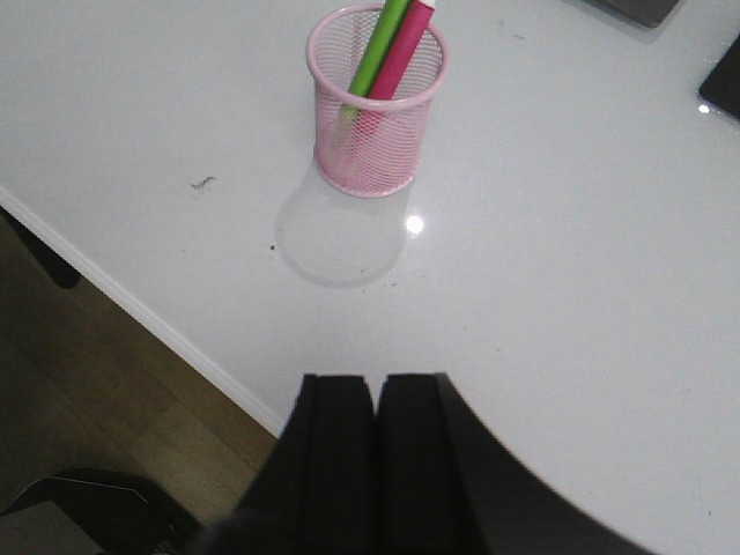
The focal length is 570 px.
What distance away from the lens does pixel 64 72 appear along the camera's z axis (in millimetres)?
456

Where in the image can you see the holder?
(377, 98)

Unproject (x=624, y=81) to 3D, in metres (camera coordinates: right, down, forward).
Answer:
(0.223, -0.157, 0.495)

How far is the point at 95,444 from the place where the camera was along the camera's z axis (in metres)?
1.074

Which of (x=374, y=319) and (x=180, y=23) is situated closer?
(x=374, y=319)

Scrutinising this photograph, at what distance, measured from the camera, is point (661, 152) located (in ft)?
1.510

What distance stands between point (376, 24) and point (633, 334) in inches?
10.44

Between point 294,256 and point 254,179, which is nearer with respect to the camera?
point 294,256

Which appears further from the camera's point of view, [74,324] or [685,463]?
[74,324]

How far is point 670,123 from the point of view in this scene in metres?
0.475

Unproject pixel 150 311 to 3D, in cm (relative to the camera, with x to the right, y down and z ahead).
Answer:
(-13.9, 3.1, 36.9)

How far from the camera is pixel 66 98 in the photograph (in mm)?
445

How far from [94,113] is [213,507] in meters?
0.816

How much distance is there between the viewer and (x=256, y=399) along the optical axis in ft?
1.139

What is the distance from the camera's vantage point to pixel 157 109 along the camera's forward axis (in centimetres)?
44.6

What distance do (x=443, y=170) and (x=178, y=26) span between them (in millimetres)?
261

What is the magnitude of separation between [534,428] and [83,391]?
40.07 inches

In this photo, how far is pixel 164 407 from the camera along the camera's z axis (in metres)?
1.112
